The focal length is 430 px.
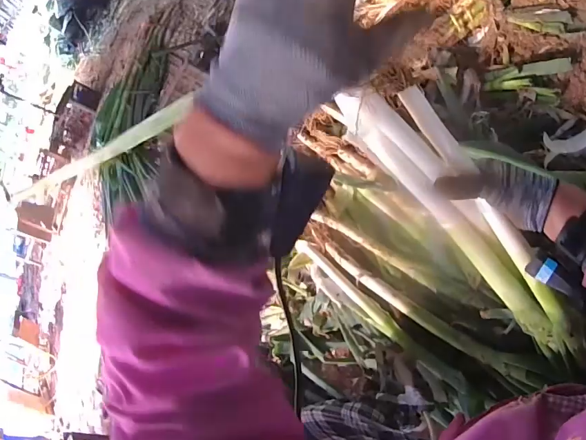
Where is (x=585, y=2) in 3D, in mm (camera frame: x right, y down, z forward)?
(731, -562, 798)

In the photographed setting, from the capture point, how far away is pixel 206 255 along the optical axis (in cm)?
22.9

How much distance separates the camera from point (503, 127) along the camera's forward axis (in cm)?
89.5

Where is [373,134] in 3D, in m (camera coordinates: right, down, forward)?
(0.074, -0.078, 0.380)

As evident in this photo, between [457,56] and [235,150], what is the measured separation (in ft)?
3.364

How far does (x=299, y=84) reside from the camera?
196 mm

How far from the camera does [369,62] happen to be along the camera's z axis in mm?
207

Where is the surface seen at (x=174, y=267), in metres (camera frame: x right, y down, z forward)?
(-0.061, 0.025, 0.211)

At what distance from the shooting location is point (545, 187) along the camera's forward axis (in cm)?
35.2

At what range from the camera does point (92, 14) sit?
4241 mm

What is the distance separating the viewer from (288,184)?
0.825ft

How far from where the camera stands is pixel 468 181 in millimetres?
378

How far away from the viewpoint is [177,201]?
21.7 centimetres
